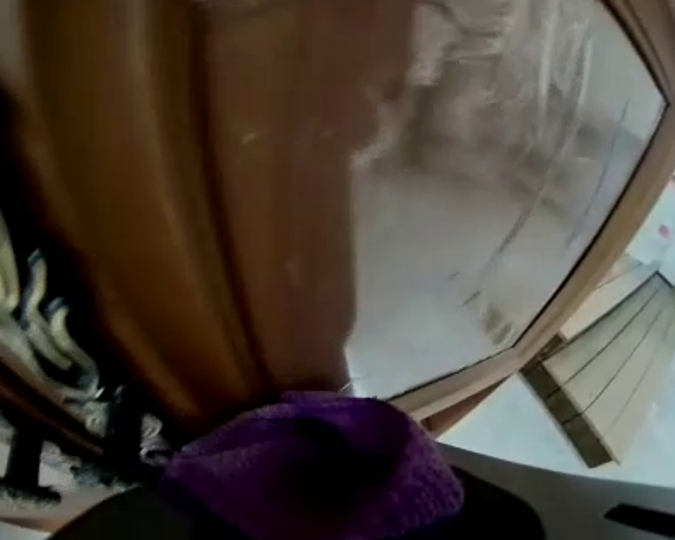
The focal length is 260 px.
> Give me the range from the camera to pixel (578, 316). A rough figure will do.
about 22 inches
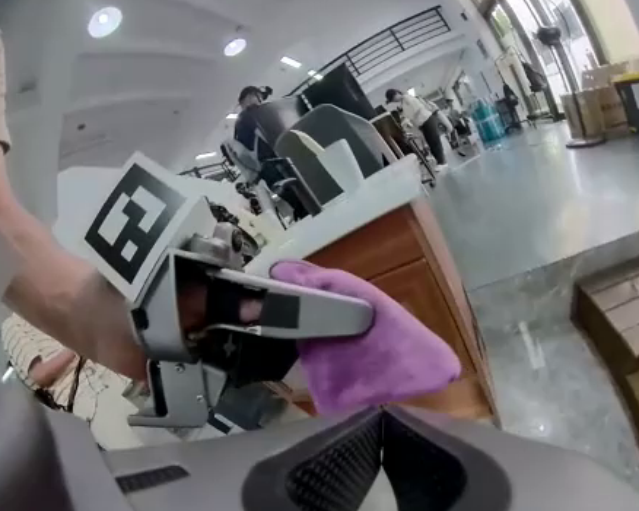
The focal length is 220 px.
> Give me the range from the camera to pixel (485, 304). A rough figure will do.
about 25 inches
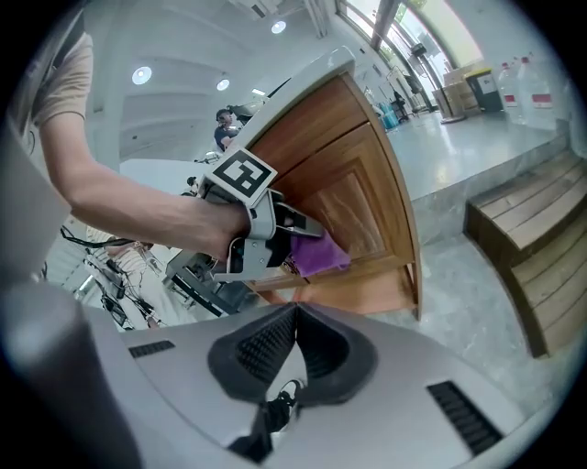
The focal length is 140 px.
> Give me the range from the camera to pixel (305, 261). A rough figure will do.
about 9 inches
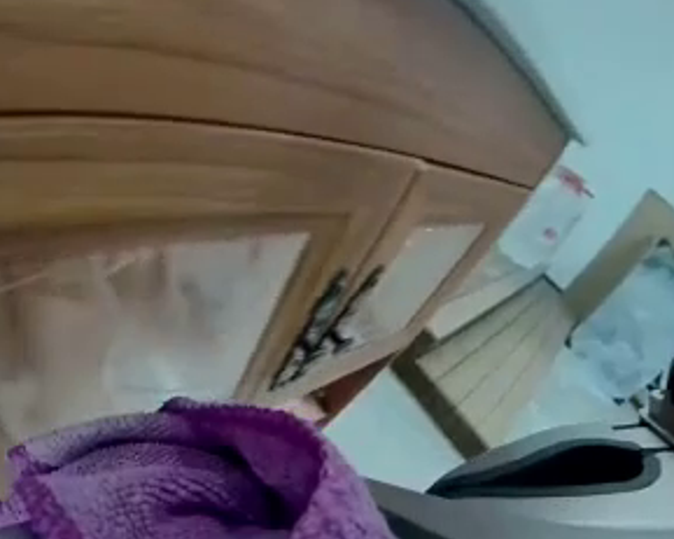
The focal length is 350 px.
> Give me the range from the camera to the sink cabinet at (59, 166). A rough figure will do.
about 3 inches
